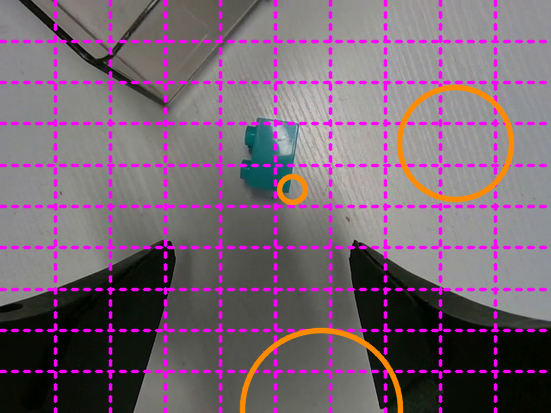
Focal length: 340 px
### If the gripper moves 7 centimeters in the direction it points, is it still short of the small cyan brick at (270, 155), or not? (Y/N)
N

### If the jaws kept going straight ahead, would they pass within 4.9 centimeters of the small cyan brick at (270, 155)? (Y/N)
Y

